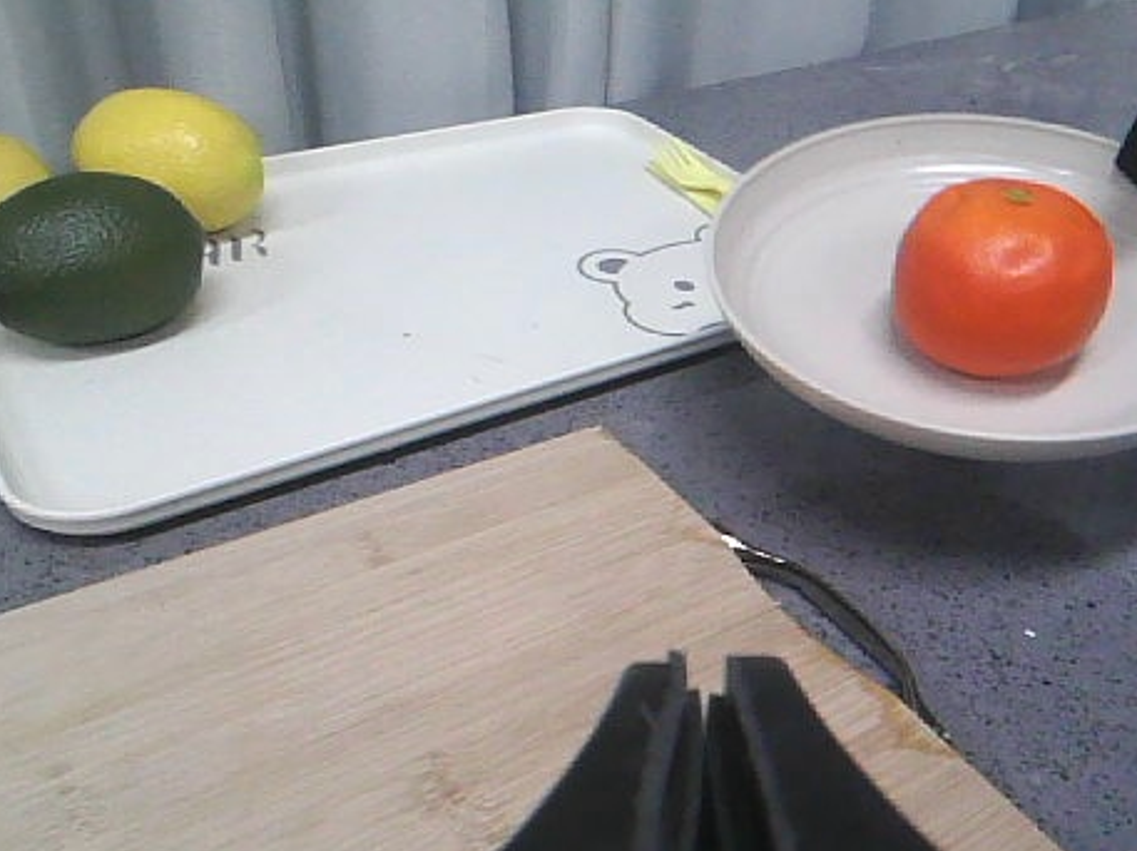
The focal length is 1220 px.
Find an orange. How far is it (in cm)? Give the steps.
Location: (1003, 262)
Endpoints: (894, 278), (1110, 278)
Span in pixels = 1110 - 894 = 216 px
Real span ≈ 7.1 cm
Depth = focal length * real span / span in pixels = 1220 * 7.1 / 216 = 40.1 cm
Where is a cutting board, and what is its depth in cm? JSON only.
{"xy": [200, 775], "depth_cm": 30.8}
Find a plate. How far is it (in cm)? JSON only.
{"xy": [809, 227], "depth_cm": 47.4}
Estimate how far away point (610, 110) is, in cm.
71.8
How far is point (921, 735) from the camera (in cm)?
32.7
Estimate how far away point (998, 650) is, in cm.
37.8
